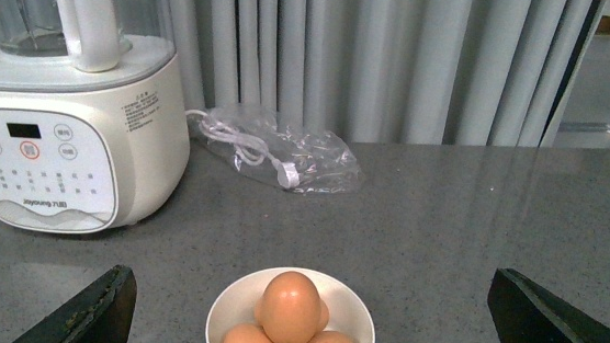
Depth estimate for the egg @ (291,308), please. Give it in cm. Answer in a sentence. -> Relative to the camera, the egg @ (291,308) sits at a depth of 29.2 cm.
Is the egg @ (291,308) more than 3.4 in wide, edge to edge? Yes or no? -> No.
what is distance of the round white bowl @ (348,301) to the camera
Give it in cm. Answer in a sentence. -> Seen from the camera, the round white bowl @ (348,301) lies at a depth of 33.6 cm.
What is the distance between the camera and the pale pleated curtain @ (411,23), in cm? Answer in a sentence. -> The camera is separated from the pale pleated curtain @ (411,23) by 61.2 cm.
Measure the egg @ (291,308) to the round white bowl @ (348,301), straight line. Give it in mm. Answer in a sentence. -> The real-world distance between the egg @ (291,308) and the round white bowl @ (348,301) is approximately 65 mm.
